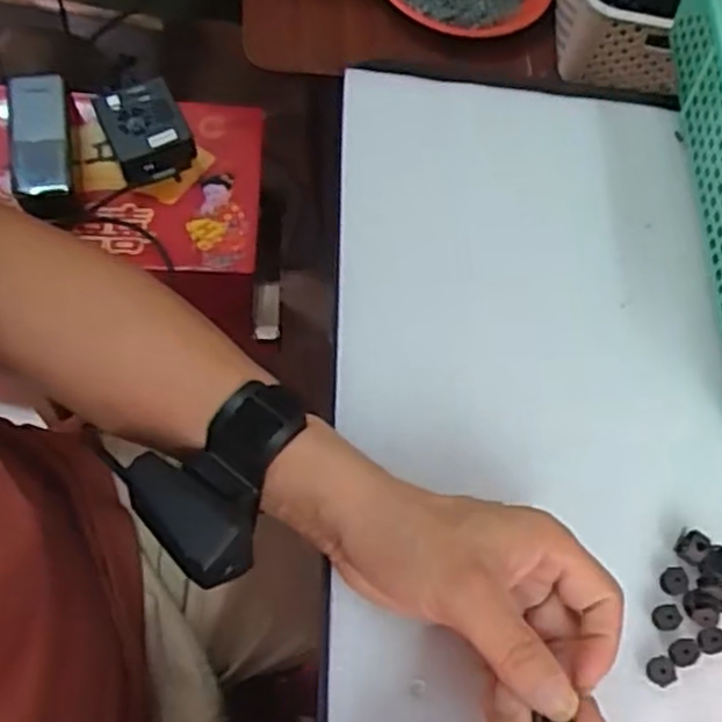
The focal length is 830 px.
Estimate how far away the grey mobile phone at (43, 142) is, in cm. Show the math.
Opposite edges: (35, 75), (42, 193)
Physical span across the line of sight ≈ 11.0 cm
Span in the image = √((42 - 35)² + (193 - 75)²) = 118 px
Distance = focal length × physical span / span in the image = 830 × 11.0 / 118 = 77.4 cm
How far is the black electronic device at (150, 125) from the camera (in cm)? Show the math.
Opposite edges: (126, 87), (166, 178)
Physical span across the line of sight ≈ 9.5 cm
Span in the image = √((166 - 126)² + (178 - 87)²) = 99 px
Distance = focal length × physical span / span in the image = 830 × 9.5 / 99 = 79.6 cm
